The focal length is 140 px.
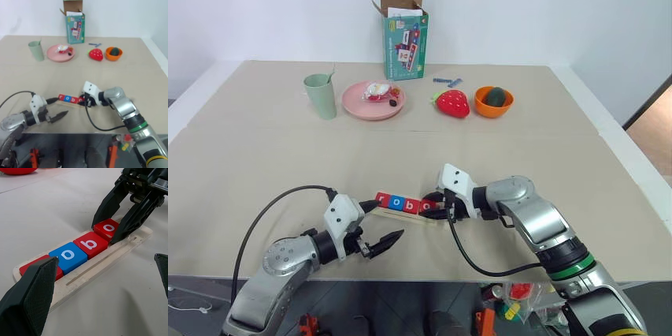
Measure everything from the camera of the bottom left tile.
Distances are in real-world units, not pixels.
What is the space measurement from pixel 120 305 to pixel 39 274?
0.078m

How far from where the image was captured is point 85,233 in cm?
19.1

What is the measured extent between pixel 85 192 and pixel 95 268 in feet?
0.649

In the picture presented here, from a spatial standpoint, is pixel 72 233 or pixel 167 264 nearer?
pixel 167 264

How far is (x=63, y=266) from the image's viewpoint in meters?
0.139

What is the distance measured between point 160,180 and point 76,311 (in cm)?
15.8

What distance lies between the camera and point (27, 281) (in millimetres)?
69

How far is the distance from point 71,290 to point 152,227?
152mm

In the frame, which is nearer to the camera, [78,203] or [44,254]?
[44,254]

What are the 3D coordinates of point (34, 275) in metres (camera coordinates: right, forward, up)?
(-0.025, 0.072, -0.012)

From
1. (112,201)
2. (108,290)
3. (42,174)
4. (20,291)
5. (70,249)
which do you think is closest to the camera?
(20,291)

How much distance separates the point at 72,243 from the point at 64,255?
0.021m

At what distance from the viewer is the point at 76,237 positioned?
18.5 cm

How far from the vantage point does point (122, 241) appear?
17.2 centimetres

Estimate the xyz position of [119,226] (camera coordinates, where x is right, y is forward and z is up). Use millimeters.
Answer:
(41, 160, 30)

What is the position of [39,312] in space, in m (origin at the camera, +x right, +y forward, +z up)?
(-0.022, 0.071, -0.030)

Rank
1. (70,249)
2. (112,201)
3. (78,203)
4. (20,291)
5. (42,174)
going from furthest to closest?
(42,174) > (78,203) > (112,201) > (70,249) > (20,291)

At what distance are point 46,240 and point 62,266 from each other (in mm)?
59

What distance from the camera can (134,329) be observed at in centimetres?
10.3

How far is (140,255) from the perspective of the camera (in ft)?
0.525

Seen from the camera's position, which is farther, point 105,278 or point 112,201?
point 112,201

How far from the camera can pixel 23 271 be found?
136 millimetres

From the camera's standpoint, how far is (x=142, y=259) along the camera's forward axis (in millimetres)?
156
